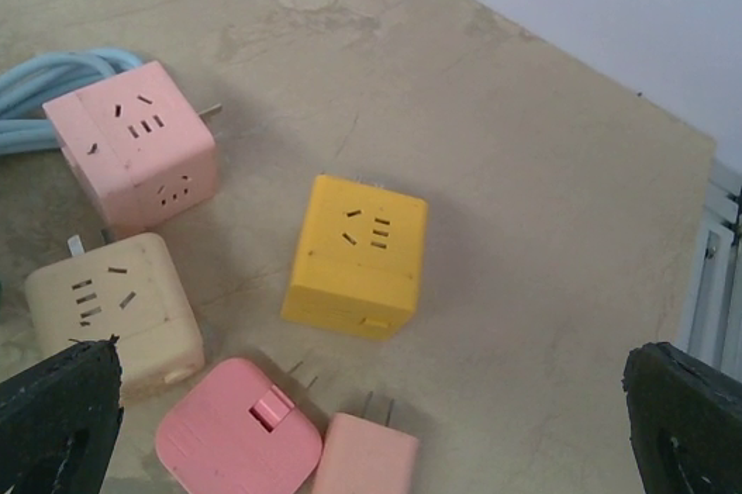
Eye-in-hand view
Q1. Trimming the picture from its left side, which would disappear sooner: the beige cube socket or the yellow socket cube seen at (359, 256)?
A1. The beige cube socket.

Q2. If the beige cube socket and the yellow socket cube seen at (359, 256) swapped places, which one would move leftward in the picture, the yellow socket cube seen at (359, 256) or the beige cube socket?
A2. The yellow socket cube.

